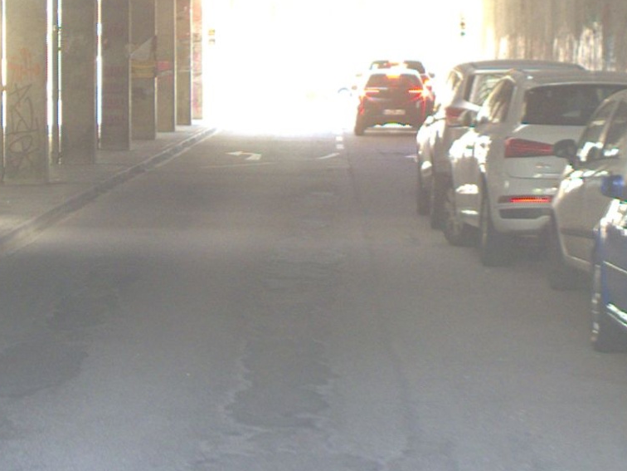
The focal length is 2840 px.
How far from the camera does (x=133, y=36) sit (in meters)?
48.7

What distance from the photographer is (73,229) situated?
27113mm

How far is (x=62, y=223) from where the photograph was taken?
27.5 meters

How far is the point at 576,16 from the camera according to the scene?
1864 inches

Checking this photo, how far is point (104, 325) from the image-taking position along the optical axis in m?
17.4
